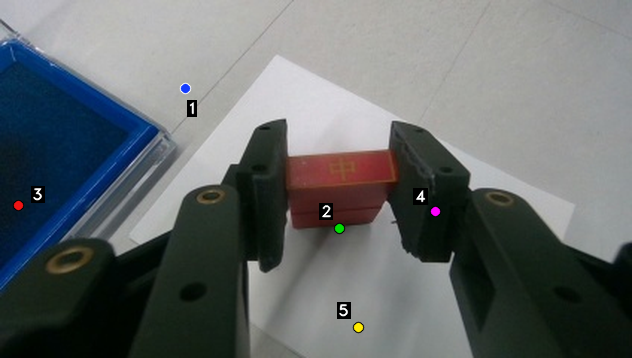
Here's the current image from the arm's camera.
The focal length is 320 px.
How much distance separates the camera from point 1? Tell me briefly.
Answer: Estimated at 0.15 m.
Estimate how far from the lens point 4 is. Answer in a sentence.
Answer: That's 0.08 m.
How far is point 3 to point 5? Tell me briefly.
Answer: Roughly 0.13 m.
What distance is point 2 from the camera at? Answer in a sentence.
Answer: That's 0.13 m.
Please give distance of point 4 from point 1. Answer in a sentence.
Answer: I'd say 0.13 m.
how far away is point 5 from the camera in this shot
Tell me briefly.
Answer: Close to 0.12 m.
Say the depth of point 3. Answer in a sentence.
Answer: That's 0.12 m.
